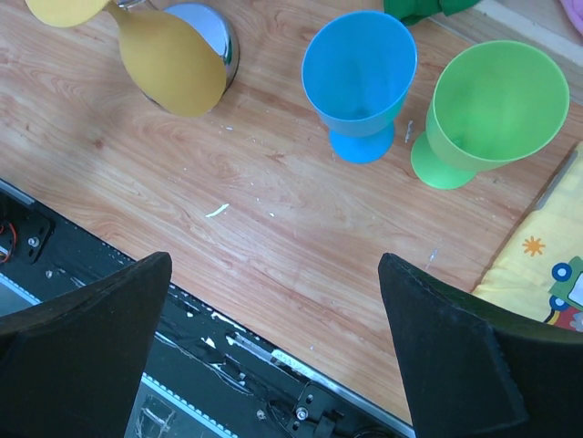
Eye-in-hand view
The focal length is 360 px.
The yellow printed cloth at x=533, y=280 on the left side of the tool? No
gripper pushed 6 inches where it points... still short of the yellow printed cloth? No
